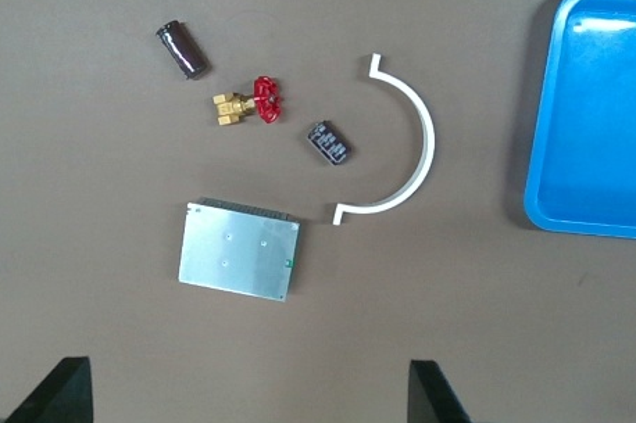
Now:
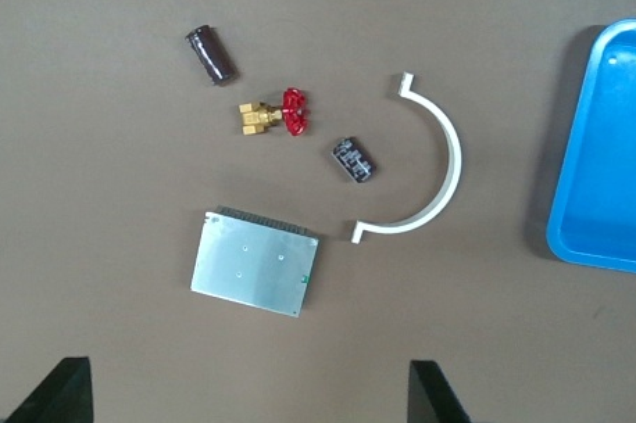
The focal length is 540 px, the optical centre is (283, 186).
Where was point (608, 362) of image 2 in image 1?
[597, 328]
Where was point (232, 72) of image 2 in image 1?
[204, 65]
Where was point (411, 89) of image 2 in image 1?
[380, 69]
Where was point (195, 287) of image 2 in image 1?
[182, 278]
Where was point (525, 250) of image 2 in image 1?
[505, 221]
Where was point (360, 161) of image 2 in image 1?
[335, 144]
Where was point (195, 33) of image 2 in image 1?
[164, 29]
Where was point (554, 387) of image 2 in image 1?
[545, 357]
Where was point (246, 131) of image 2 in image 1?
[221, 121]
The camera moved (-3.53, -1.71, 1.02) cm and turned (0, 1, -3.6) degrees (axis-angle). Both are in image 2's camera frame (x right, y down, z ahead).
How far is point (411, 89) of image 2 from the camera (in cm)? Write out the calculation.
In image 1: (380, 69)
Lens distortion: small
Corrected for the turn = (380, 69) rotated by (0, -1, 3.6) degrees = (377, 75)
Parallax in x = 377 − 411 = -34 px
Pixels from centre = 377 − 283 = 94 px
Depth = (focal length × move right − pixels from centre × move ahead) ÷ parallax = (540 × (-3.53) − 94 × 1.02) ÷ (-34) = (-1906.2 − 95.88) ÷ (-34) = -2002.08 ÷ (-34) = 58.9 cm
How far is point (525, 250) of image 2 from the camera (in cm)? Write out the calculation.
In image 1: (505, 221)
Lens distortion: small
Corrected for the turn = (505, 221) rotated by (0, -1, 3.6) degrees = (491, 234)
Parallax in x = 491 − 525 = -34 px
Pixels from centre = 491 − 283 = 208 px
Depth = (focal length × move right − pixels from centre × move ahead) ÷ parallax = (540 × (-3.53) − 208 × 1.02) ÷ (-34) = (-1906.2 − 212.16) ÷ (-34) = -2118.36 ÷ (-34) = 62.3 cm
